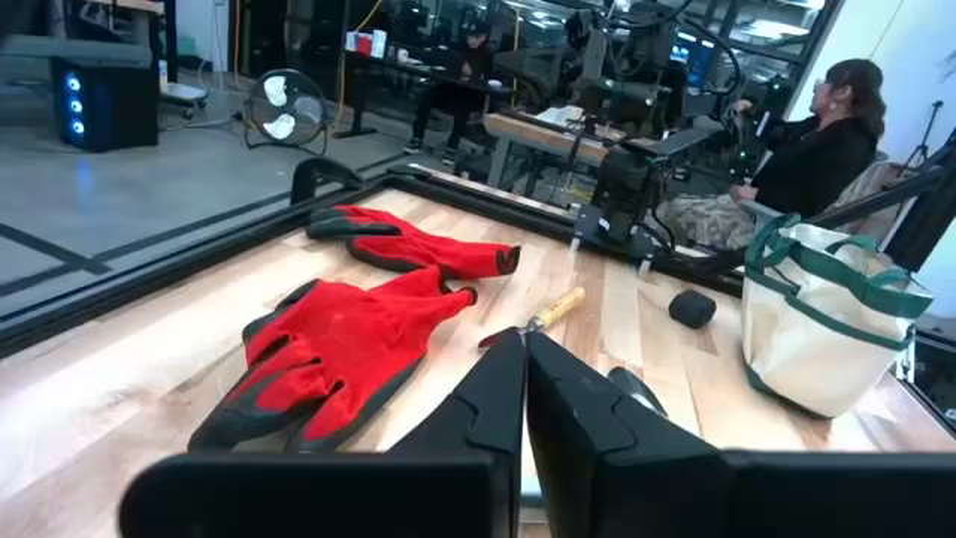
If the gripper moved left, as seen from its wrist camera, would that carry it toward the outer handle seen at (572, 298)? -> No.
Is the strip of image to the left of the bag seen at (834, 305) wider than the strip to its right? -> Yes.
